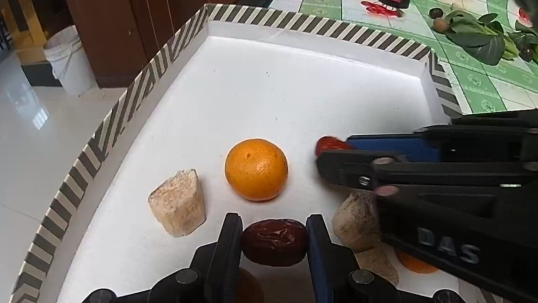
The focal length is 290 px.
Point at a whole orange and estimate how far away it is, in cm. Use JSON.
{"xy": [256, 169], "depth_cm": 14.1}
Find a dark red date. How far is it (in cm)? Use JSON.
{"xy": [277, 243], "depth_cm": 11.2}
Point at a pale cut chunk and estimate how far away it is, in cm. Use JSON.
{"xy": [176, 203], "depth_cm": 13.4}
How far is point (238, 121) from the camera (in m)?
0.197
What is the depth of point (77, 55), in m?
1.295
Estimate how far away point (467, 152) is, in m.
0.118
